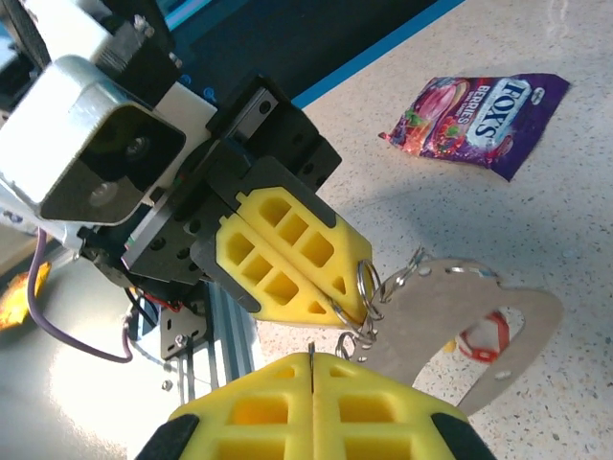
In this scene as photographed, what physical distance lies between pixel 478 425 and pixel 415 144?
0.29 meters

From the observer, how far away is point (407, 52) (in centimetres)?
59.0

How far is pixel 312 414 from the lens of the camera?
6.3 centimetres

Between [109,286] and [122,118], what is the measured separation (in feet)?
1.91

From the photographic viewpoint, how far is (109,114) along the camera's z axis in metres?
0.10

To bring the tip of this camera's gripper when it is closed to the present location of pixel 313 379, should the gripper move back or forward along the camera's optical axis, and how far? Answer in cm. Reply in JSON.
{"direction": "back", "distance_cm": 1.8}

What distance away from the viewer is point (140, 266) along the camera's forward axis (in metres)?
0.16

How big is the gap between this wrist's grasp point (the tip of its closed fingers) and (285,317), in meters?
0.05

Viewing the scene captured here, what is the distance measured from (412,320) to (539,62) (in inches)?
17.45

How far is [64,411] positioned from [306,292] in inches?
19.80

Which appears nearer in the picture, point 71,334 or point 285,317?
point 285,317

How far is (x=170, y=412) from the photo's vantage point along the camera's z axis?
0.39 m

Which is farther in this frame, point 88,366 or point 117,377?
point 88,366

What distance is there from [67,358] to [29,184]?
1.826 ft

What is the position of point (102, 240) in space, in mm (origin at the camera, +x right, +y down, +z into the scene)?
(-209, 6, 380)

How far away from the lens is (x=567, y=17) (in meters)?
0.46

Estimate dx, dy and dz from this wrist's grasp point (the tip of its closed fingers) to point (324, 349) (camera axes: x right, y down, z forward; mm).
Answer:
(14, 73, 256)

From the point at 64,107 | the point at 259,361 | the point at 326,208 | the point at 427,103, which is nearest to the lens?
the point at 64,107

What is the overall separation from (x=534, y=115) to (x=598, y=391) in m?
0.27

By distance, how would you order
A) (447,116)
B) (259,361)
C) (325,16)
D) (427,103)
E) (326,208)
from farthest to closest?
(325,16) > (427,103) > (447,116) > (259,361) > (326,208)

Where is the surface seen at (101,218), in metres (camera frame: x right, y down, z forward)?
(-0.063, -0.005, 0.114)

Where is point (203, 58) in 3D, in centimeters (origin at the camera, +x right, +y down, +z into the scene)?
(-17.3, -29.0, 61.8)

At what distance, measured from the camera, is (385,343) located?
0.470 feet

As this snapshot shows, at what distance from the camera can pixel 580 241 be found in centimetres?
29.6

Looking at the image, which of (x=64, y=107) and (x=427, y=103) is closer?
(x=64, y=107)

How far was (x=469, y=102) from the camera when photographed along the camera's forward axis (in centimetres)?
40.1

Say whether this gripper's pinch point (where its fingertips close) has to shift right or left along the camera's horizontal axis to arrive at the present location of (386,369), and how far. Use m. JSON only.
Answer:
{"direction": "right", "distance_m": 0.031}
